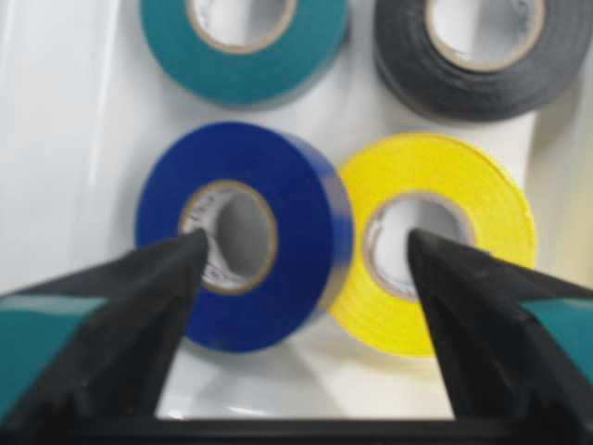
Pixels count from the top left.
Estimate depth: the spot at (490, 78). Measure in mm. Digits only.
190
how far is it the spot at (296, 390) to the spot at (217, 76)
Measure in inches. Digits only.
4.6
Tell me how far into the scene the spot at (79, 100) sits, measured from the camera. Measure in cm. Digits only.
22.2
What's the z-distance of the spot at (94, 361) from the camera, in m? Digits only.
0.101
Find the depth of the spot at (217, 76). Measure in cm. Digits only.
19.9
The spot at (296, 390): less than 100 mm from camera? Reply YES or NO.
NO
